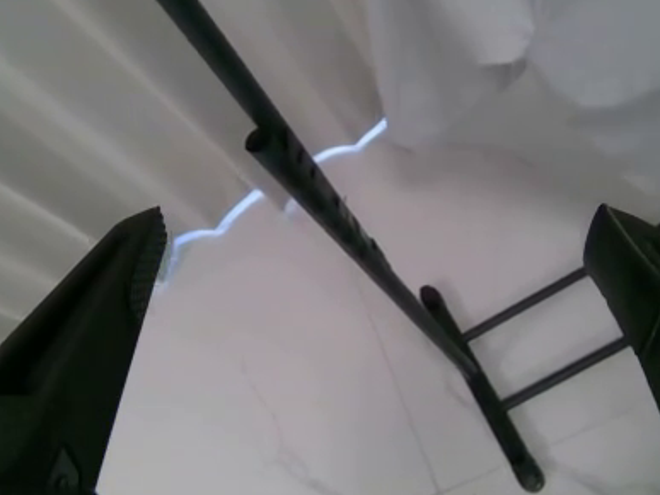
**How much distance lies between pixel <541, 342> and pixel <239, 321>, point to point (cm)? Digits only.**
66.2

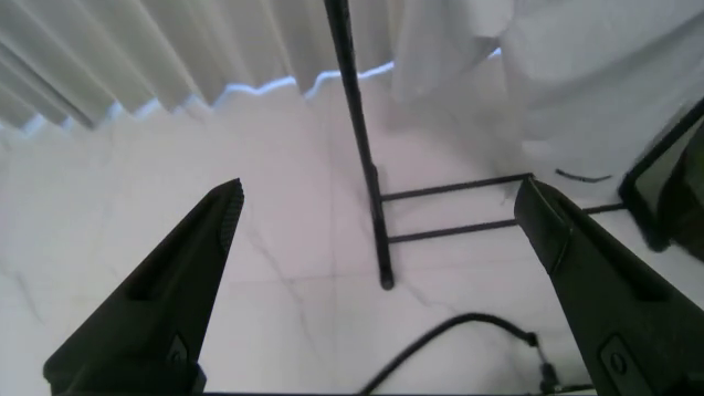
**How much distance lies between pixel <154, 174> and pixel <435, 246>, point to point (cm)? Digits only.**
102.4

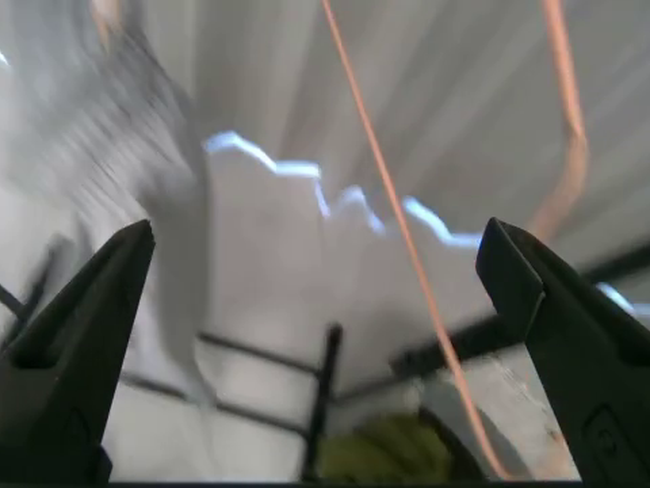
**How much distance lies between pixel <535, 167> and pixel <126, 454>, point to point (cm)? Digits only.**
111.4

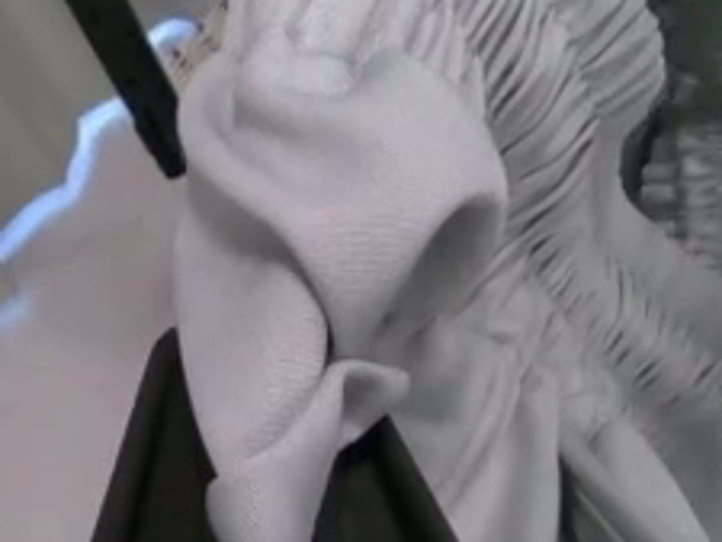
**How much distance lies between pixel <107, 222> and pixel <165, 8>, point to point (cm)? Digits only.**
40.5

